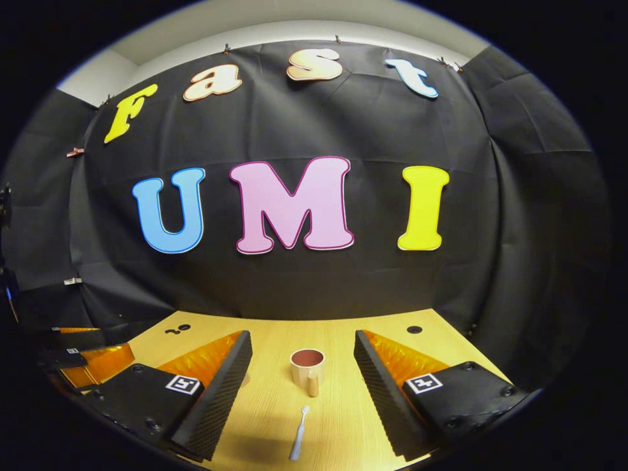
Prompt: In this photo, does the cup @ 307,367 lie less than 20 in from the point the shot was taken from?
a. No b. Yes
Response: b. Yes

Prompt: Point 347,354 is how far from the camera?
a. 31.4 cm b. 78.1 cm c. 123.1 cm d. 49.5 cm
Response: d. 49.5 cm

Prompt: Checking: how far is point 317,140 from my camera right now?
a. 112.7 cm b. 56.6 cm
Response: b. 56.6 cm

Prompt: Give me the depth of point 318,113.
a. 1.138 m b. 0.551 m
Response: b. 0.551 m

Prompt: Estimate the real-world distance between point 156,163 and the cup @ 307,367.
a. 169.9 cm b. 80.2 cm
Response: b. 80.2 cm

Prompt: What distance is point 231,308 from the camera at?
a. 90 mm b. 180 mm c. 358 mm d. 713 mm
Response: d. 713 mm

